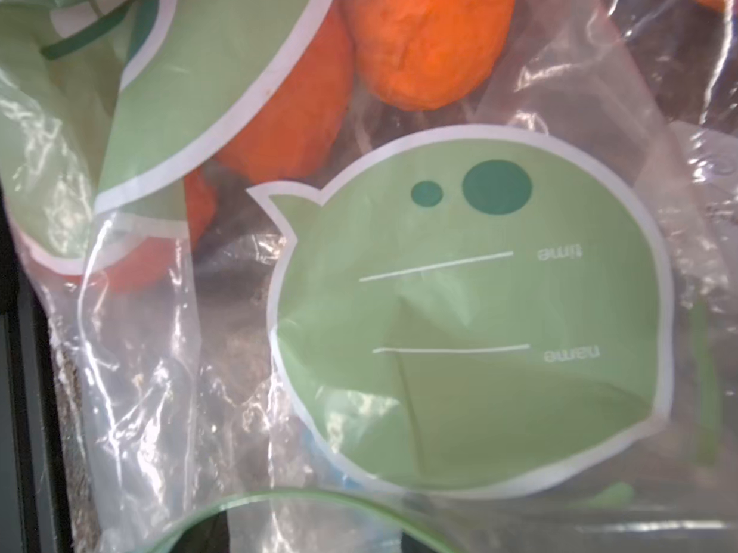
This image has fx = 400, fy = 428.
Q: quick one: in the image, would the oranges @ column 424, row 19 go down or up to get to the round green label @ column 468, row 310?
A: Down.
Q: is the robot hand on the right or left of the round green label @ column 468, row 310 in this shot?
A: Left.
Q: Are the fingertips left or right of the oranges @ column 424, row 19 from this viewpoint?
A: Left.
